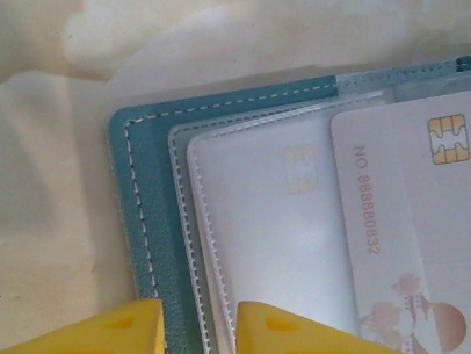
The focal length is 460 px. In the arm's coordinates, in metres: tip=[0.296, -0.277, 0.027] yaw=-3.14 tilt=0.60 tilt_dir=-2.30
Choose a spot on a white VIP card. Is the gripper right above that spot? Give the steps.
White VIP card: at (453, 181)
Going straight down, the gripper lands at: (185, 310)
Offset right in the image ≈ 0.064 m
Offset up in the image ≈ 0.028 m
Image right, in the arm's axes = (cos(yaw), sin(yaw)) = (cos(-3.14), sin(-3.14)) = (-1.000, -0.002)
Image up, in the arm's axes = (-sin(yaw), cos(yaw)) = (0.002, -1.000)
Move = offset right × image right + offset up × image up = 0.064 × (-1.000, -0.002) + 0.028 × (0.002, -1.000) = (-0.064, -0.028) m
New position = tip + move = (0.296, -0.277) + (-0.064, -0.028) = (0.232, -0.305) m
Distance to move = √((-0.064)² + (-0.028)²) = 0.070 m
Lined up (within 0.02 m)? 0.070 ≥ 0.02, so no
